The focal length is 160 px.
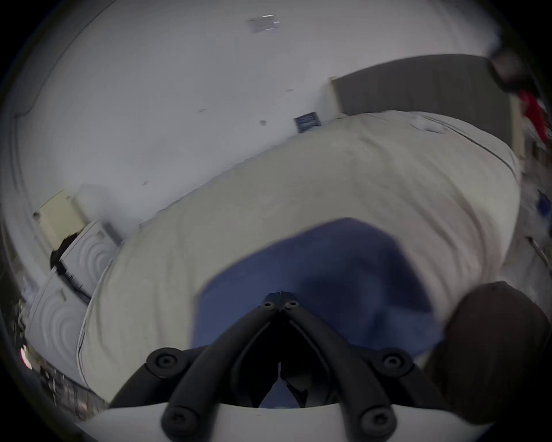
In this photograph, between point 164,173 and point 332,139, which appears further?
point 164,173

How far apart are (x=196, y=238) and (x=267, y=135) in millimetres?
928

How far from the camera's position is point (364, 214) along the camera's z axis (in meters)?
0.249

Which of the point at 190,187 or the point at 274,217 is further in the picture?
the point at 190,187

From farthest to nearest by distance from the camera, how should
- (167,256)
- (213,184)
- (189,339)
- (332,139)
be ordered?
(213,184), (332,139), (167,256), (189,339)

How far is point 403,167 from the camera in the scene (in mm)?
288

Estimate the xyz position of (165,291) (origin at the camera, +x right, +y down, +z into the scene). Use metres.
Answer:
(-0.250, 0.158, 0.293)

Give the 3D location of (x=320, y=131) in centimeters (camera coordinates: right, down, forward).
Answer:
(25.5, -52.7, 84.2)

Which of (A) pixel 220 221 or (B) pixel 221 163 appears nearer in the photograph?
(A) pixel 220 221

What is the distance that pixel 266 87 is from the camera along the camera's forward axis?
875mm

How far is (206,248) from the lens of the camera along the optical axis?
357 mm

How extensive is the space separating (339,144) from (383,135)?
165mm

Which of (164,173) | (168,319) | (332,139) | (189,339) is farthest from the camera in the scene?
(164,173)

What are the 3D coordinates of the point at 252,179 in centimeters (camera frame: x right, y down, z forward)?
(-8.7, -15.8, 59.2)

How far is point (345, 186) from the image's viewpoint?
0.325 meters

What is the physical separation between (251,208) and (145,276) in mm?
396

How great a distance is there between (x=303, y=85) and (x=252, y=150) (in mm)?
630

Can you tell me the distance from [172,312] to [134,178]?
4.026 ft

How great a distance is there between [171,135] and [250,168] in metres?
0.696

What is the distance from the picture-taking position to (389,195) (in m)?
0.252

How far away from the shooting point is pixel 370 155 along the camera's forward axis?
374 mm

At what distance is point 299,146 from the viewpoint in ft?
2.319

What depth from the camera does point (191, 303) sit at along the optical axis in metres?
0.244
